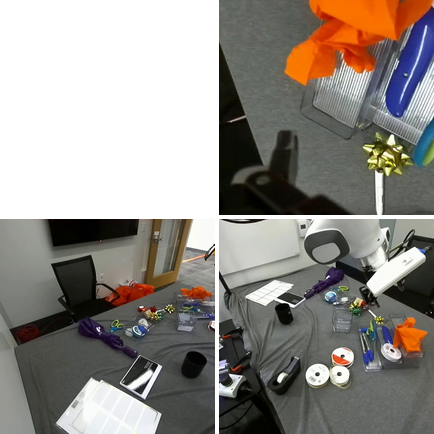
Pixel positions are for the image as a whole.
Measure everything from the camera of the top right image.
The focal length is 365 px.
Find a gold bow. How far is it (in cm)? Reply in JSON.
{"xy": [386, 155], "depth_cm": 49.9}
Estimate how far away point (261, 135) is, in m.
0.641
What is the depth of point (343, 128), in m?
0.432
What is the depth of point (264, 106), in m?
0.609
